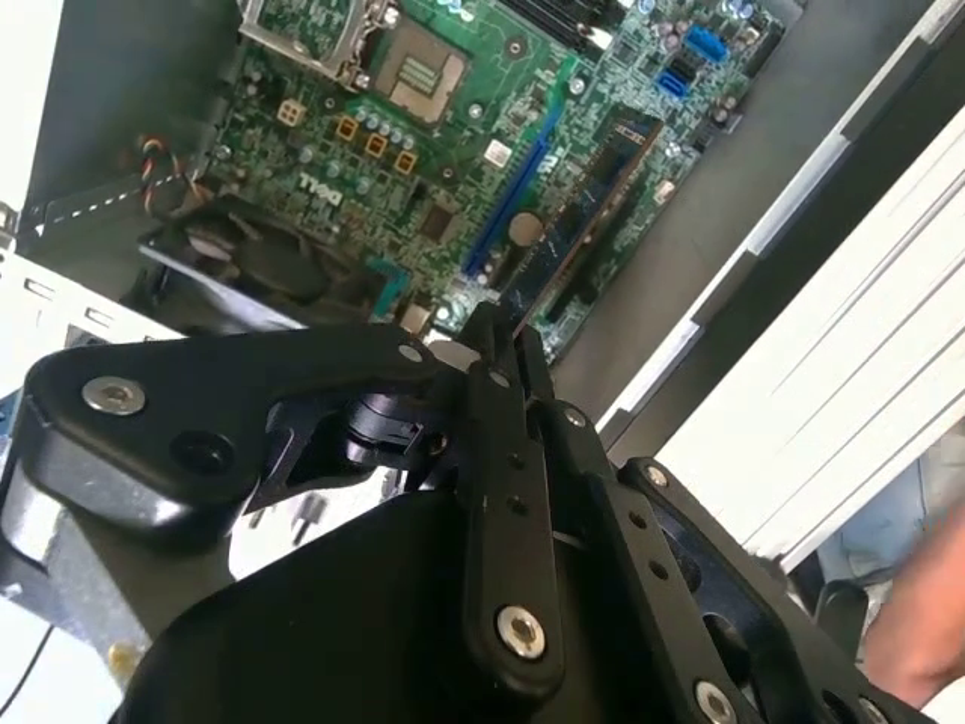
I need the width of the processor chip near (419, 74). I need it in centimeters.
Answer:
About 4.0 cm across.
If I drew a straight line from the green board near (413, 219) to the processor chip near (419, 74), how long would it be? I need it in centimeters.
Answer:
My estimate is 8.0 cm.
